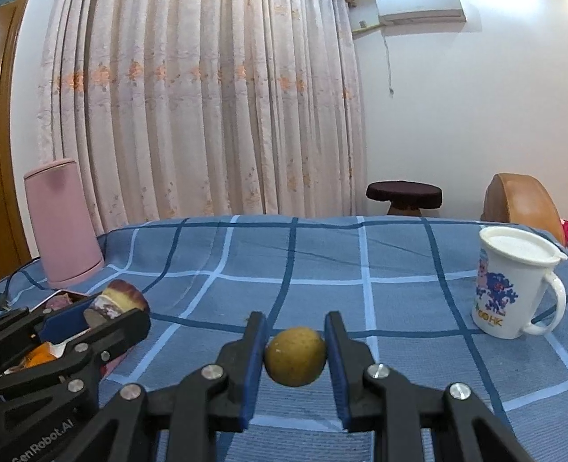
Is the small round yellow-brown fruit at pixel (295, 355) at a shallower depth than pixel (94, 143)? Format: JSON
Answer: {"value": true}
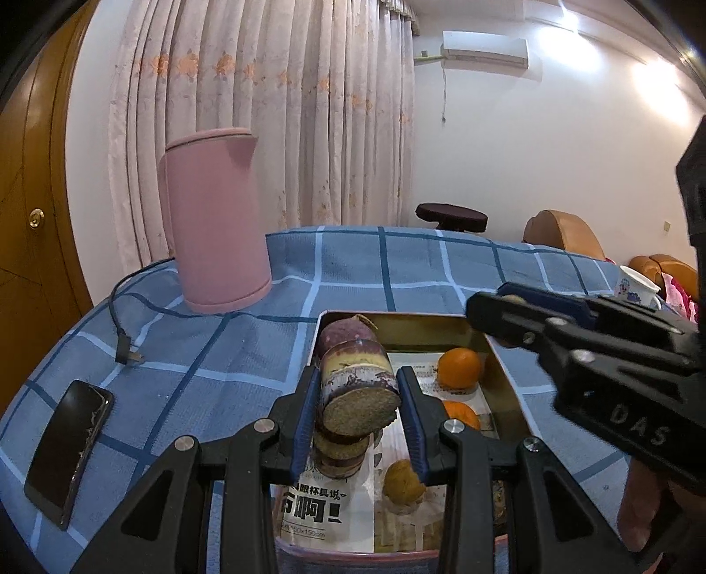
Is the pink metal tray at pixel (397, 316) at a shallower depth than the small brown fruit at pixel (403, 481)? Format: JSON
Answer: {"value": false}
